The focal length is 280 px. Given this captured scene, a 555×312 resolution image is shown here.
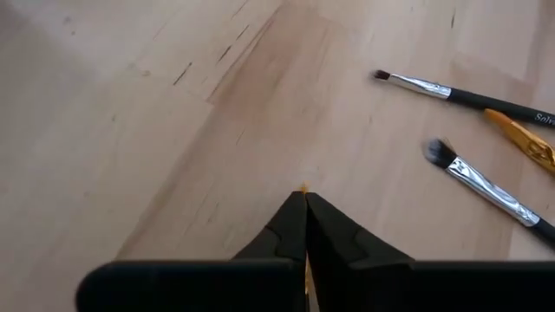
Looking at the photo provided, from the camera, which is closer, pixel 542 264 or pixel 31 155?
pixel 542 264

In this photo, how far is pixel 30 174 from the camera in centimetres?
10.2

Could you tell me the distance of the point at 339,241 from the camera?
67 mm

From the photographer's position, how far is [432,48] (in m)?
0.15

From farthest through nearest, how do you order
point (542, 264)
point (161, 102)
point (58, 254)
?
point (161, 102) → point (58, 254) → point (542, 264)

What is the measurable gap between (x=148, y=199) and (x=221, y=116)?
44mm

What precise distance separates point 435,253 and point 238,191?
0.272 feet

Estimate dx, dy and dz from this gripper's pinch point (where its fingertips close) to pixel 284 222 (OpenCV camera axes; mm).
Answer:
(-9, -1, -31)

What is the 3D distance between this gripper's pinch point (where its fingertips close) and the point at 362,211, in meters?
0.02

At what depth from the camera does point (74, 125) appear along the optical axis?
11.0 cm

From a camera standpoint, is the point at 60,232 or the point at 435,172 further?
the point at 435,172

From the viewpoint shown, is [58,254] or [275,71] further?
[275,71]

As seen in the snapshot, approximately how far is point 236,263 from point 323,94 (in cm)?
10.6

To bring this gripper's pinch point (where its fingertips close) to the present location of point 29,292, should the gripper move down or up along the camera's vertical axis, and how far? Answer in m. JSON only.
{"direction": "down", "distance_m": 0.025}

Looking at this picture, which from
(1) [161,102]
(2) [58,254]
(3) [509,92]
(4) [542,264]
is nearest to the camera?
(4) [542,264]

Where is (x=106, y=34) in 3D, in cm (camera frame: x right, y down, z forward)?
(-7.8, -5.6, 12.5)

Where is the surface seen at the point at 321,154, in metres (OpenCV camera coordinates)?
(0.018, -0.002, 0.120)

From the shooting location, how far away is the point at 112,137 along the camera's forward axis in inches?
4.36

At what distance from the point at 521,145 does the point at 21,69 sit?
0.22 metres

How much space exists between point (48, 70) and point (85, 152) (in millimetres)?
42

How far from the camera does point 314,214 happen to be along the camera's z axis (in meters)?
0.08

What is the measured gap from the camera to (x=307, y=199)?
9.7cm

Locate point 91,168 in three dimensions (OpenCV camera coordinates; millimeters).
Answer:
(-72, 4, 106)

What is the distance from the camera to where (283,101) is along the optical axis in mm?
125

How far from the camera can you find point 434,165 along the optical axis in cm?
12.5

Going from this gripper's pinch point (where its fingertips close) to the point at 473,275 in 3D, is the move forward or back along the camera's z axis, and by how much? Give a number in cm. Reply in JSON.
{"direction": "back", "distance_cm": 7.5}

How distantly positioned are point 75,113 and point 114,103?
0.59 inches
